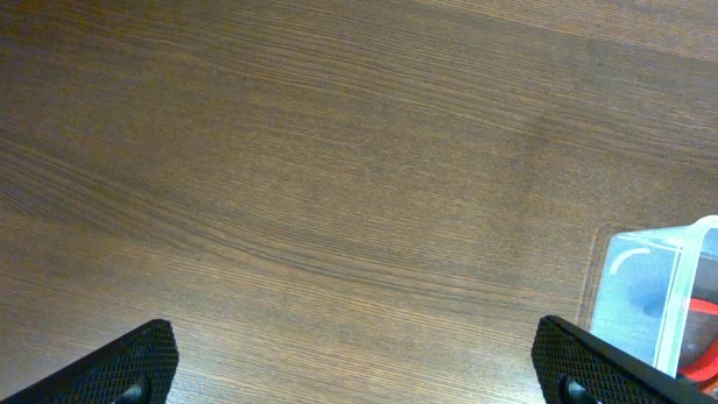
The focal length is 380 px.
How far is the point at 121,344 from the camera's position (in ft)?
0.248

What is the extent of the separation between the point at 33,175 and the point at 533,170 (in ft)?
1.502

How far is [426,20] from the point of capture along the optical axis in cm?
35.6

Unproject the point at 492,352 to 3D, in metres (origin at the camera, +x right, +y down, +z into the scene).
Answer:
(0.115, 0.130, 0.325)

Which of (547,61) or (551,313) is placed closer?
(551,313)

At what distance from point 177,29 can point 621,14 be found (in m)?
0.420

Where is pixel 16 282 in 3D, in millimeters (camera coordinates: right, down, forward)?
(-308, 72, 335)

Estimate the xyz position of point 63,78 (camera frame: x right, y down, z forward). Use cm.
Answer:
(-27.9, -11.7, 35.4)

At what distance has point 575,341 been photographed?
0.261 ft

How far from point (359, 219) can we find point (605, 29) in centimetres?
29.2

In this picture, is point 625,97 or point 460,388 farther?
point 625,97

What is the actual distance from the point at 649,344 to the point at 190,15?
51.2 cm

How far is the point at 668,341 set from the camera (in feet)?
0.750

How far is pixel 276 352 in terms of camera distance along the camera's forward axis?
327 mm

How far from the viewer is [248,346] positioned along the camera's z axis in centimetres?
32.8

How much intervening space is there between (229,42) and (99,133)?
14.7 cm

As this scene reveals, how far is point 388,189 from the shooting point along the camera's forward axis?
0.340m

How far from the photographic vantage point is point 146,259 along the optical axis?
0.336m

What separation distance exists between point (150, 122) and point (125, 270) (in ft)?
0.449

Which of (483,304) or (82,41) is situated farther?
(82,41)

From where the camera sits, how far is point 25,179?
344mm
